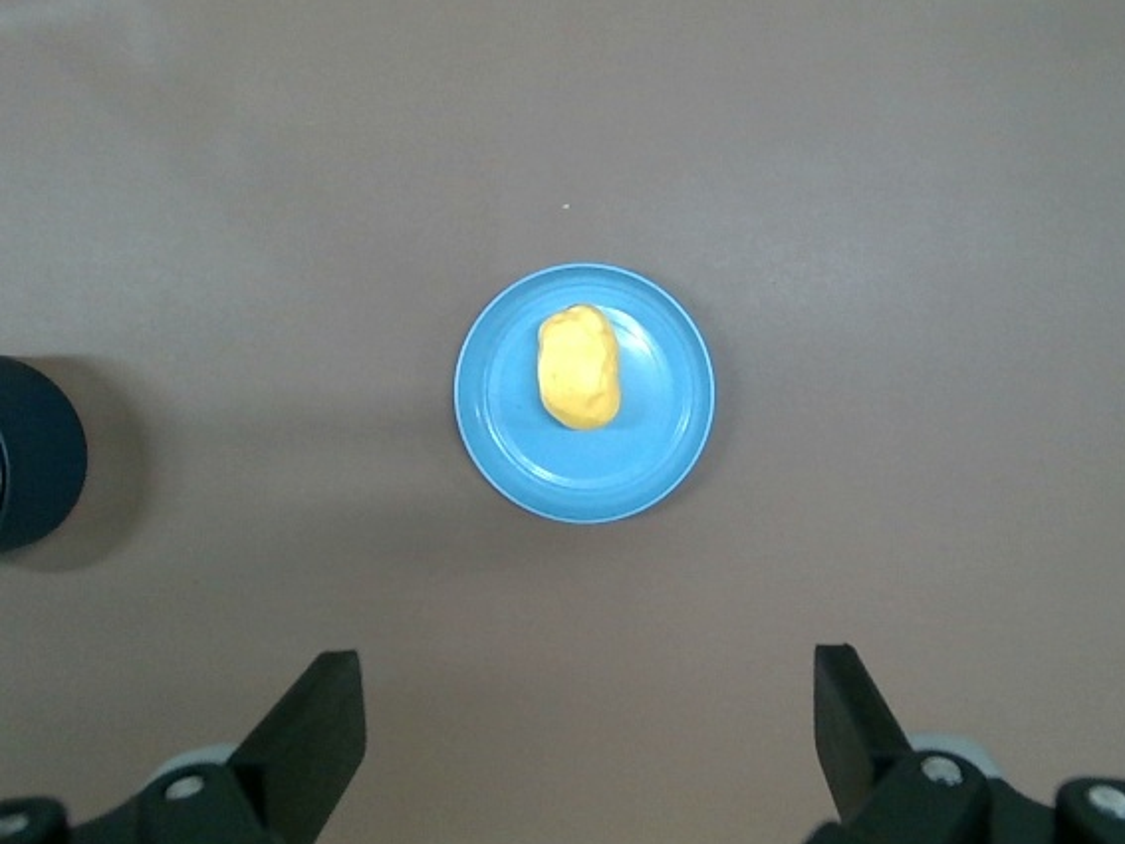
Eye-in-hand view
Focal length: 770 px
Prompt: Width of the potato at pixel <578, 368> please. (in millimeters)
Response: 61 mm

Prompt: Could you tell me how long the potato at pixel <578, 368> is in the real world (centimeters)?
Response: 9.1 cm

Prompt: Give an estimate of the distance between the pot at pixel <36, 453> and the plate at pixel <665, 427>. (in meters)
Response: 0.465 m

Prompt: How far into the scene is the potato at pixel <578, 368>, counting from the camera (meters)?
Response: 0.555 m

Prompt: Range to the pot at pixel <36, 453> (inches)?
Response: 22.0 in

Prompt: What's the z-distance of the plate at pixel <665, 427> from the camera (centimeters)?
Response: 59.4 cm

